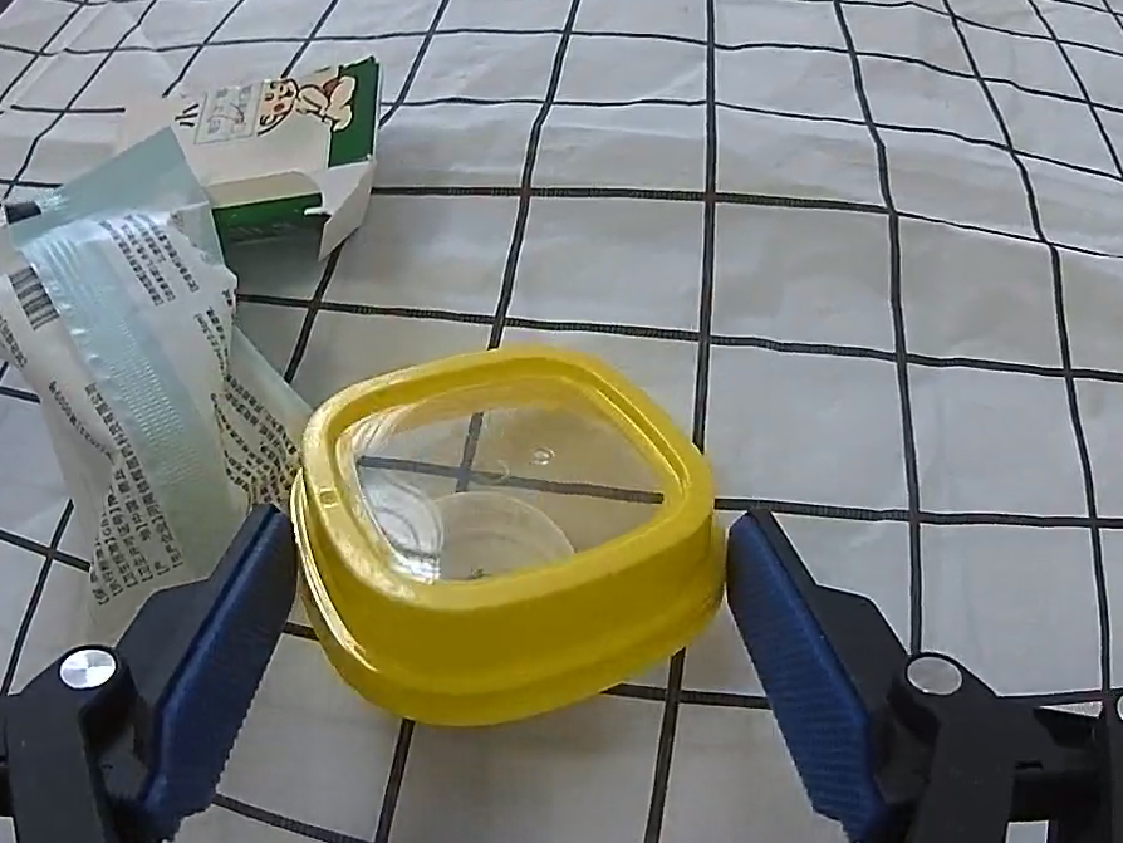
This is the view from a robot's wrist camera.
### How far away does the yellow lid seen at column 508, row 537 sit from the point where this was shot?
It's about 120 mm away.

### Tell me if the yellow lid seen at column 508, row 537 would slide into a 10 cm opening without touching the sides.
yes

